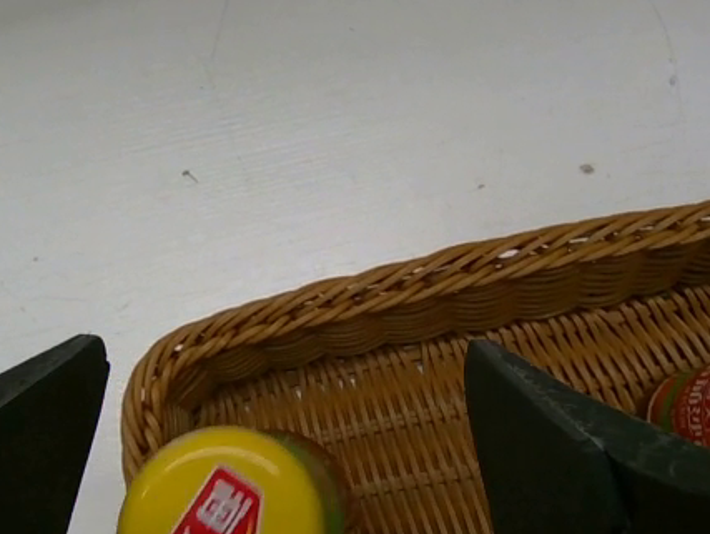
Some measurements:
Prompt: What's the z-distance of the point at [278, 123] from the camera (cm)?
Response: 35.2 centimetres

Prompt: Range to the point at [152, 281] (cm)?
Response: 31.9 centimetres

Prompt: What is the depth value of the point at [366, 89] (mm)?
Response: 360 millimetres

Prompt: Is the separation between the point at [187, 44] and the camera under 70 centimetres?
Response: yes

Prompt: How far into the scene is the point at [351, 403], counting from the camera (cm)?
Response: 29.3 centimetres

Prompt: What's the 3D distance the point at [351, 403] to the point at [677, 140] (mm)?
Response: 219 millimetres

